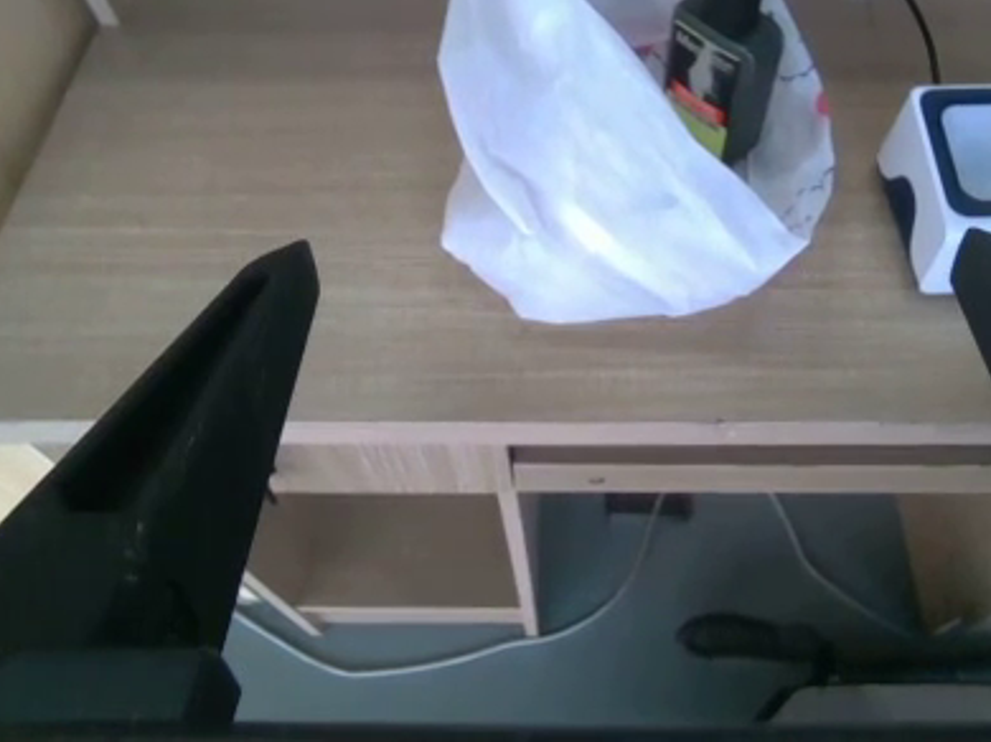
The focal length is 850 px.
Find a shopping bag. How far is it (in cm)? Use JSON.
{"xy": [580, 184], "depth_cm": 41.8}
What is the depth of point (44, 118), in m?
0.575
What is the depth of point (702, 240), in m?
0.411
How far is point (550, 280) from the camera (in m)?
0.428
